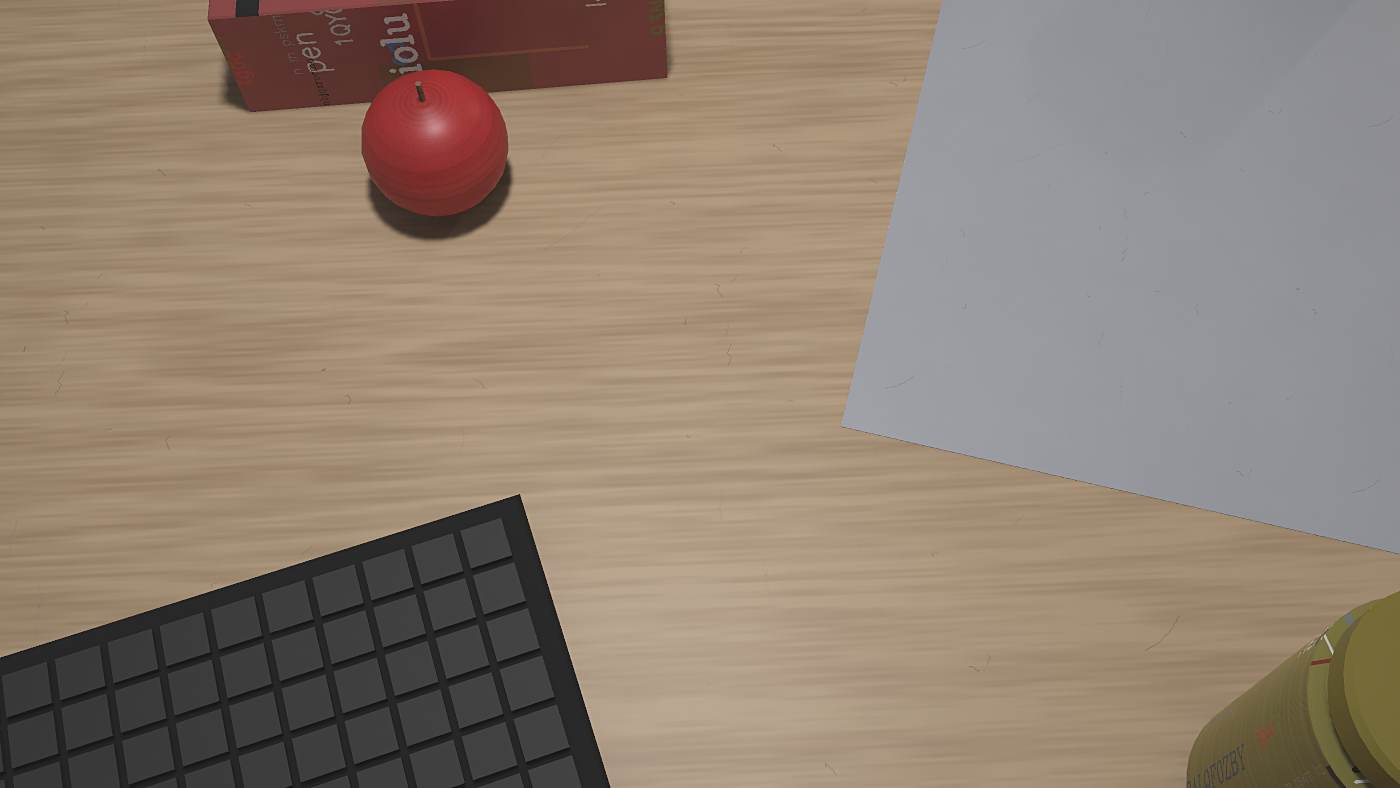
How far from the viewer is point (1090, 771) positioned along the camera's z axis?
0.49 meters

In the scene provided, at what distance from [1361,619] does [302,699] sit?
34.7cm

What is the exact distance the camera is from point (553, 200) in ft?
2.00

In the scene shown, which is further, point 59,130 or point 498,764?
point 59,130

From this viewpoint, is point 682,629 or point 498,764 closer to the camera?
point 498,764

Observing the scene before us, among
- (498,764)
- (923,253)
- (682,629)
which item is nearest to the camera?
(498,764)

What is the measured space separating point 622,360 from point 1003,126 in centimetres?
21.0

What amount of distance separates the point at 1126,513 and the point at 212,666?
13.83 inches

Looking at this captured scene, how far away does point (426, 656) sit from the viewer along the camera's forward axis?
497 mm

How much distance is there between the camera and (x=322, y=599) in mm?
508

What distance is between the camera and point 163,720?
0.49 m

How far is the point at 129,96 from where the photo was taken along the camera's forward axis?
641 millimetres

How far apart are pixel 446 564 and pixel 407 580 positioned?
15mm

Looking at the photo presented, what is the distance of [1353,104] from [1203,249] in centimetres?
11.5

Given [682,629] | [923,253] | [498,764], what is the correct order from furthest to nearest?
1. [923,253]
2. [682,629]
3. [498,764]

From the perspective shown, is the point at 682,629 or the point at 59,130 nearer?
the point at 682,629

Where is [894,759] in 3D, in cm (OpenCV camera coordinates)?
(7.0, 13.2, 49.6)

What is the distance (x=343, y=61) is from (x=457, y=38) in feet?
0.17

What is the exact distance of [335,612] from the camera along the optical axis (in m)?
0.51

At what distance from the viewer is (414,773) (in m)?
0.48

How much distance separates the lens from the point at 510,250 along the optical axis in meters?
0.60

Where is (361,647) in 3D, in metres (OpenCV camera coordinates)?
(-0.123, 0.092, 0.499)

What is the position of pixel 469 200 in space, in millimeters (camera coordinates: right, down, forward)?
(-98, -82, 583)
